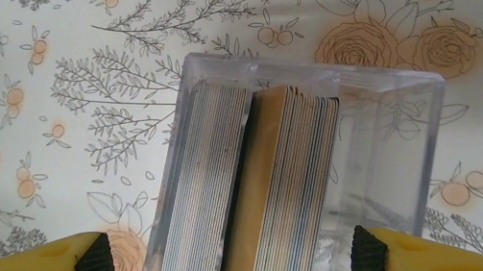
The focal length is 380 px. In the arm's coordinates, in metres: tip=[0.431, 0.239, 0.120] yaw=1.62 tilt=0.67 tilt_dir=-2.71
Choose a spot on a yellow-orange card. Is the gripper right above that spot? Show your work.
Yellow-orange card: at (262, 210)
Where the gripper would land: (261, 227)
Error right in the picture ~ 0.001 m
Error up in the picture ~ 0.006 m
Picture right, in the arm's axes = (cos(yaw), sin(yaw)) = (cos(1.62), sin(1.62)) = (-0.049, 0.999)
Picture up, in the arm's axes = (-sin(yaw), cos(yaw)) = (-0.999, -0.049)
Move = error right * picture right + error up * picture up = 0.001 * (-0.049, 0.999) + 0.006 * (-0.999, -0.049) = (-0.006, 0.001) m
Goal = tip + move = (0.431, 0.239) + (-0.006, 0.001) = (0.425, 0.240) m
Length of the move = sqrt((-0.006)**2 + 0.001**2) = 0.006 m
Lined up (within 0.02 m)? 0.006 < 0.02, so yes
